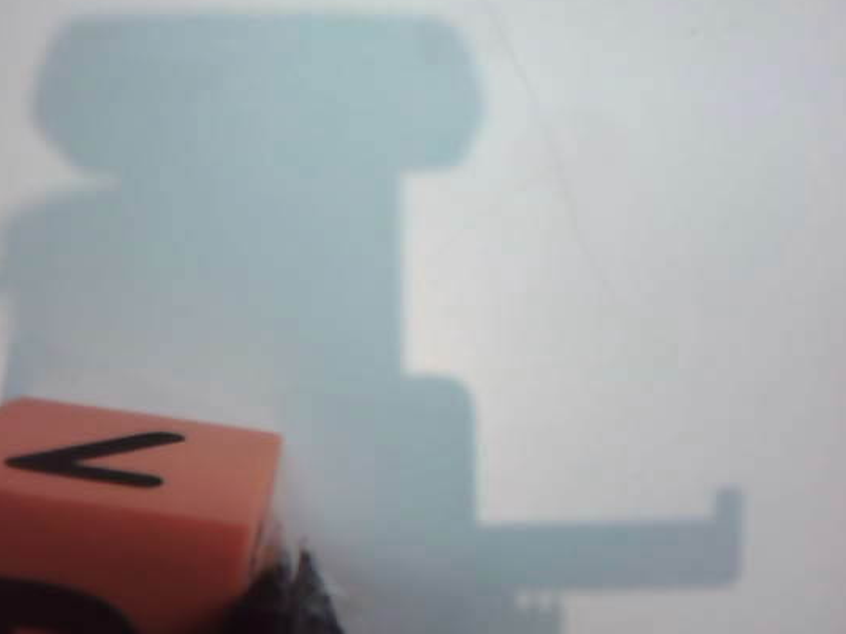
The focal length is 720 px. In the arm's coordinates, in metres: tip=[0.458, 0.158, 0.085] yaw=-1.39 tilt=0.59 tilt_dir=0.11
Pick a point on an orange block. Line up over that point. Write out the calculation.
Orange block: at (67, 528)
Going straight down, the gripper lands at: (305, 485)
Gap right in the picture: about -0.027 m
Gap up in the picture: about 0.007 m (measured in the arm's xy plane; from this camera angle, the point appears below the landing spot)
Picture right, in the arm's axes = (cos(yaw), sin(yaw)) = (cos(-1.39), sin(-1.39)) = (0.180, -0.984)
Picture up, in the arm's axes = (-sin(yaw), cos(yaw)) = (0.984, 0.180)
Move = gap right * picture right + gap up * picture up = -0.027 * (0.180, -0.984) + 0.007 * (0.984, 0.180) = (0.002, 0.028) m
Goal = tip + move = (0.458, 0.158) + (0.002, 0.028) = (0.460, 0.186) m
Length of the move = sqrt(0.002^2 + 0.028^2) = 0.028 m
Lined up already (within 0.02 m)? 0.028 >= 0.02, so no
